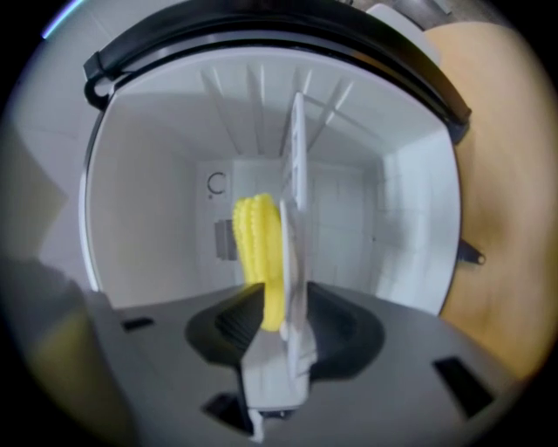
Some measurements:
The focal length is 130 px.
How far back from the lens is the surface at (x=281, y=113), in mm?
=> 126 mm
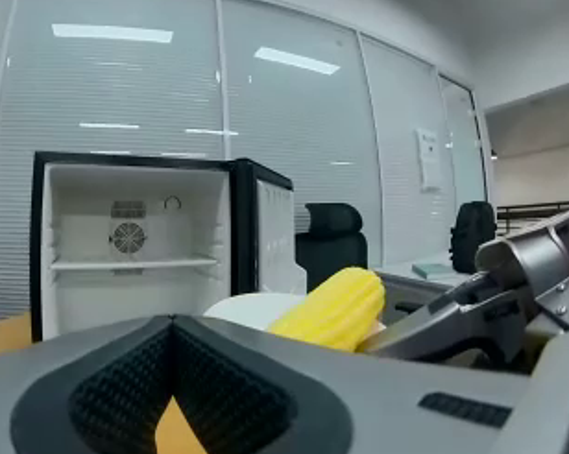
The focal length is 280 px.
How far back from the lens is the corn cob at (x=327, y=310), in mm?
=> 205 mm
